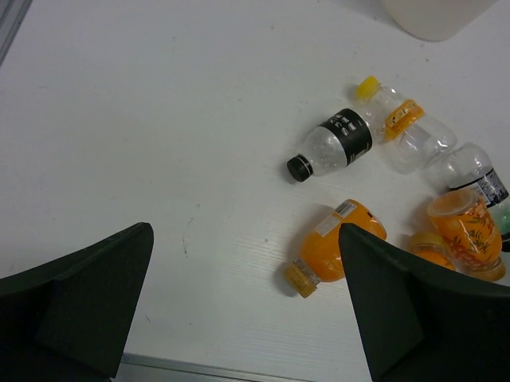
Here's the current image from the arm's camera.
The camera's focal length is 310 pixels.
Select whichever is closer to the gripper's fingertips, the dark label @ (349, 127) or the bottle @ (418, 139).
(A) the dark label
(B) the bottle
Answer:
A
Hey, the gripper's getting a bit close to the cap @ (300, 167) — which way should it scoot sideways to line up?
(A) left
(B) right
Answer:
B
